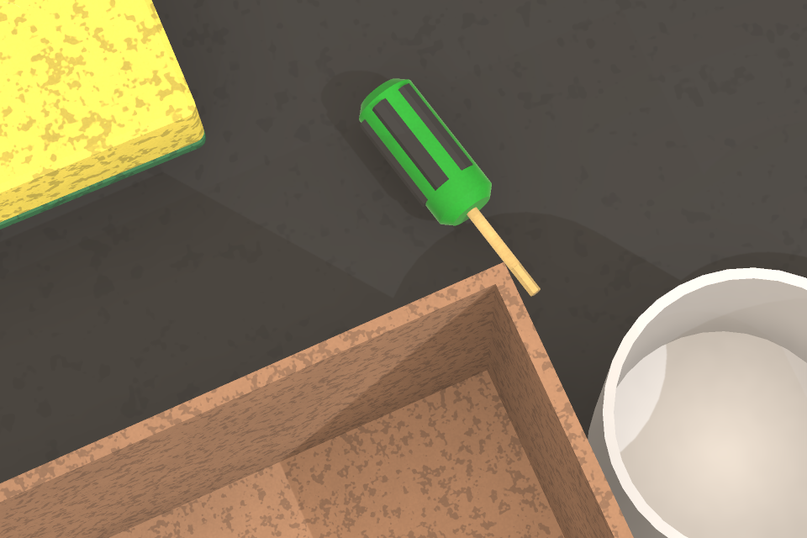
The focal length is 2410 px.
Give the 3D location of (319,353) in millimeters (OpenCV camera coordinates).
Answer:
(-21, 21, 611)

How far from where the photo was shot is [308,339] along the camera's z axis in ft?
2.409

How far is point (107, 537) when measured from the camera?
0.717 m

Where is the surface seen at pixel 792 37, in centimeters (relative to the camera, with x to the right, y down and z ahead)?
(12.2, -7.2, 75.4)

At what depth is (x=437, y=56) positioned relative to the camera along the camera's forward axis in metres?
0.754

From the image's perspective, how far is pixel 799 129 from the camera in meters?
0.747

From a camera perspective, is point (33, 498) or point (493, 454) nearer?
point (33, 498)

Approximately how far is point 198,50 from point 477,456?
0.510 feet

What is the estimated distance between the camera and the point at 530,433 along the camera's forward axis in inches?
26.93

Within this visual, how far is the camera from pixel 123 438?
606 millimetres

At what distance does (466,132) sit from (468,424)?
92mm

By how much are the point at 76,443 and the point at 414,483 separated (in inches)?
4.04

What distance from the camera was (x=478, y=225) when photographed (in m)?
0.729

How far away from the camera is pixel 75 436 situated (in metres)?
0.728

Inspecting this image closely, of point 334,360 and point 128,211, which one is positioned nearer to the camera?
point 334,360

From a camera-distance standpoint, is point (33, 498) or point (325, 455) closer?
point (33, 498)

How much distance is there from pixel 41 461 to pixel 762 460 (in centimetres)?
21.6

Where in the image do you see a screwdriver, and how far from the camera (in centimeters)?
(433, 161), 72.5 centimeters
